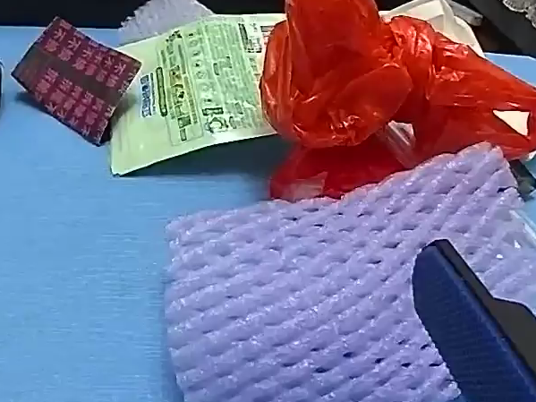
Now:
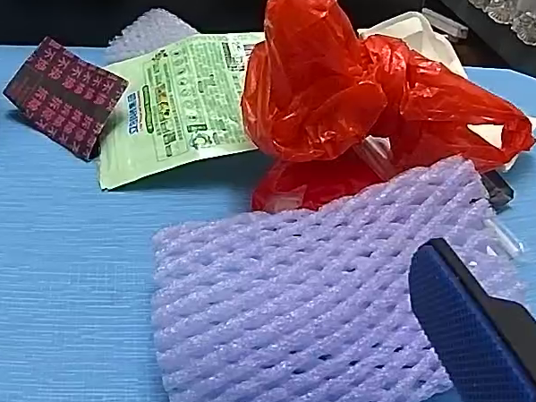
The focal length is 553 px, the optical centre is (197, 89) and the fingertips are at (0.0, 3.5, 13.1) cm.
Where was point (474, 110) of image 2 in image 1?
[501, 96]
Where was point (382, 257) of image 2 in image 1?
[408, 249]
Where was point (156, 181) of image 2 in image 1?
[169, 166]
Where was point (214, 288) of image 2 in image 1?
[231, 281]
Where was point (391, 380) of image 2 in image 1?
[417, 379]
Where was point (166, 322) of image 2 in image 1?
[181, 317]
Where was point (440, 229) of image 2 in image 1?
[468, 219]
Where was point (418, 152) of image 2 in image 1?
[443, 139]
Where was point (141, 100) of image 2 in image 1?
[155, 82]
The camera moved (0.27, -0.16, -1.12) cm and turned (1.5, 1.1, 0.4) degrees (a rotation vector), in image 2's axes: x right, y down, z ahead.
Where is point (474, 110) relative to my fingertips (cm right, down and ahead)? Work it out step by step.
Match in image 1: (501, 96)
Lens distortion: too large to triangulate
Depth by eye ~ 22.9 cm
Right of the camera ~ 12.7 cm
Down from the camera ~ 0.9 cm
Offset = (right, down, depth) - fingertips = (12.7, 0.9, 22.9) - (0.0, 3.5, 13.1) = (12.7, -2.6, 9.8) cm
Would the fingertips close on that exact spot? no
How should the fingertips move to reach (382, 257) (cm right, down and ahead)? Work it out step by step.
Match in image 1: (408, 249)
Lens distortion: too large to triangulate
Depth by eye ~ 18.3 cm
Right of the camera ~ 6.6 cm
Down from the camera ~ 6.0 cm
Offset = (right, down, depth) - fingertips = (6.6, 6.0, 18.3) - (0.0, 3.5, 13.1) = (6.6, 2.5, 5.2) cm
Would the fingertips close on that exact spot? no
